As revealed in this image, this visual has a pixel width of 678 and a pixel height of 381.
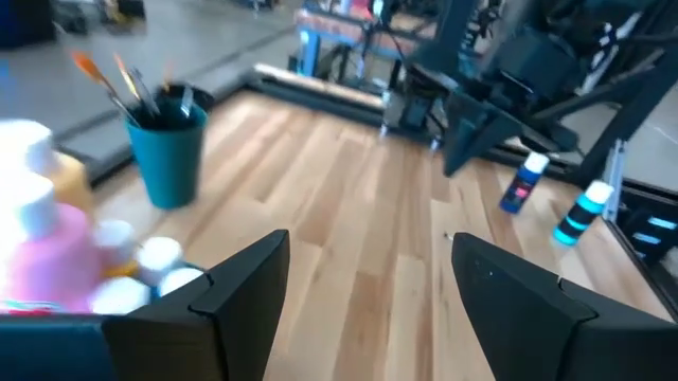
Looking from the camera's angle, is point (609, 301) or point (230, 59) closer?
point (609, 301)

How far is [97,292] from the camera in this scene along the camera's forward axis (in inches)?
7.77

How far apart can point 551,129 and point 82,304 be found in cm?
40.7

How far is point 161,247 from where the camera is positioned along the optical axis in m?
0.23

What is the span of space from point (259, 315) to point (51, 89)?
2.92m

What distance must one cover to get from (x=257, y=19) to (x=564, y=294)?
5.49 meters

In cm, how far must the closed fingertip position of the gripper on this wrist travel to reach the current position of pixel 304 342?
23.3

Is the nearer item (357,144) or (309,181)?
(309,181)

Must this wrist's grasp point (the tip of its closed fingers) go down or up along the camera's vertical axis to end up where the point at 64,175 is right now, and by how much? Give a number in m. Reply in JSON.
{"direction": "up", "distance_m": 0.030}

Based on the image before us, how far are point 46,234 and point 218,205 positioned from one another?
25.5 cm

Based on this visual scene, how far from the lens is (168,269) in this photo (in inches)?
8.90

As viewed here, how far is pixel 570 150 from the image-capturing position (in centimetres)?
34.2

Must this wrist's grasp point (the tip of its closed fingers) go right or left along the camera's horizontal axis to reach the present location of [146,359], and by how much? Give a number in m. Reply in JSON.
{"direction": "left", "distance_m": 0.033}

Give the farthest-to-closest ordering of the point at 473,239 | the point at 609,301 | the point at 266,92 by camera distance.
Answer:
the point at 266,92, the point at 473,239, the point at 609,301

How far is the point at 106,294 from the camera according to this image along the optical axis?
196 millimetres

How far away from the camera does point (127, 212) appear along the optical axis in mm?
387

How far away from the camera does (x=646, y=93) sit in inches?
23.03

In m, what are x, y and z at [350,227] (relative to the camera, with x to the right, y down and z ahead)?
(0.012, 0.044, 0.448)

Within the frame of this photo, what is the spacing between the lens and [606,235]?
1.852 feet

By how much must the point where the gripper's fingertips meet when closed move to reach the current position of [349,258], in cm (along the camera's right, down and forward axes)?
(-0.1, 5.7, 29.2)

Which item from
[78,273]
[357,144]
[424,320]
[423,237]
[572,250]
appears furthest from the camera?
[357,144]

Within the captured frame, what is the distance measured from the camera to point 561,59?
0.915 feet

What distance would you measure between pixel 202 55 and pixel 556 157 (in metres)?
3.29

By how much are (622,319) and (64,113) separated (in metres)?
2.65

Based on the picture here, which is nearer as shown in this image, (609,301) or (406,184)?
(609,301)

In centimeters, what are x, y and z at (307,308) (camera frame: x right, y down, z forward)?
(-3.3, 11.3, 33.7)

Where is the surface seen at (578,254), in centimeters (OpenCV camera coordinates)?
(35.2, 9.1, 50.4)
